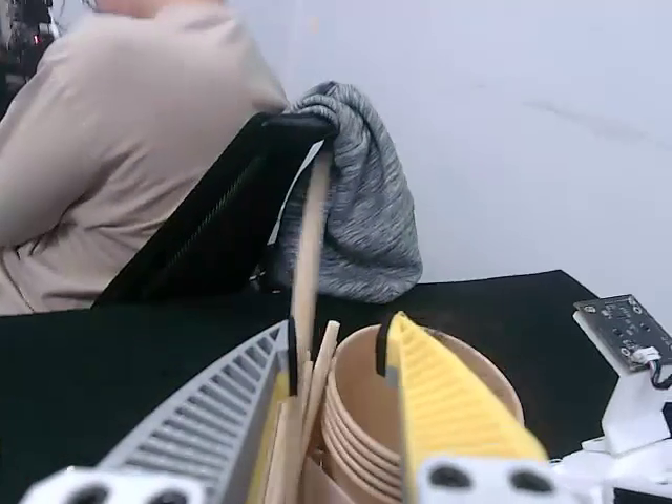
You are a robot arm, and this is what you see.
(1) Which is further off, the spot at pixel (499,378) or the spot at pixel (114,413)?
Solution: The spot at pixel (114,413)
(2) Taking depth into account, what's the distance between the spot at pixel (151,481) and the grey garment seen at (369,201)? A rough figure will do.
Solution: Approximately 479mm
(3) The spot at pixel (248,229) to the spot at pixel (588,432), how far? A rough figure will do.
Solution: Approximately 380mm
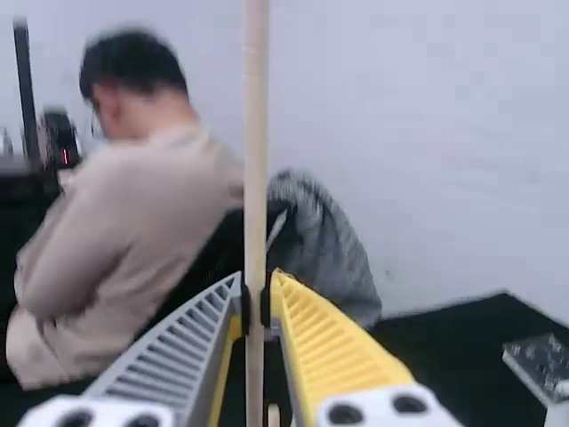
(4) Which is further off, the spot at pixel (339,258) or the stick seen at (256,133)?
Solution: The spot at pixel (339,258)
(5) Taking depth into account, what's the distance between the spot at pixel (122,110) and the spot at pixel (122,85)? A rough figure will do.
Solution: Approximately 39mm
(6) The stick seen at (256,133) to the spot at pixel (339,258), how far? A rough figure will do.
Solution: Approximately 484mm
